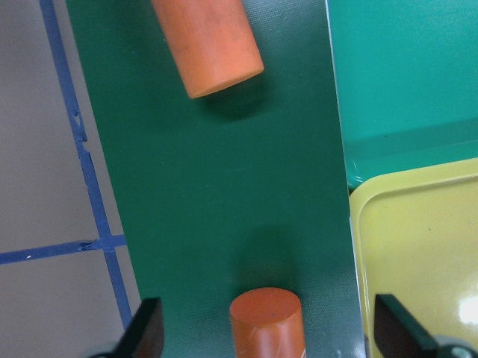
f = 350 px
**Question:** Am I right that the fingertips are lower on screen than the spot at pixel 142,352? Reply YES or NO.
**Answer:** NO.

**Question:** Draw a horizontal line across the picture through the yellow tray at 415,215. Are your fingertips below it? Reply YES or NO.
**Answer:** YES.

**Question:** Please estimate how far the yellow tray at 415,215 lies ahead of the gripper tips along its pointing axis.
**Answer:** 0.148 m.

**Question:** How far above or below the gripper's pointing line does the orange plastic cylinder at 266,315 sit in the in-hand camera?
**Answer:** 0.026 m down.

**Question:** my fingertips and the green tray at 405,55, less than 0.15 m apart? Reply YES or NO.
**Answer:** NO.

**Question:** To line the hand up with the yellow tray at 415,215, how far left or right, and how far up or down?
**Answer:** 0.142 m right, then 0.009 m up.

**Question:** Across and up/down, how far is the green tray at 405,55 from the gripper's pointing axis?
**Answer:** 0.121 m right, then 0.143 m up.

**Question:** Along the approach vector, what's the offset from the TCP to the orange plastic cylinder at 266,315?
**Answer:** 0.040 m.

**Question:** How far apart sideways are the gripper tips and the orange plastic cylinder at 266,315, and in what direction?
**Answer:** 0.003 m right.

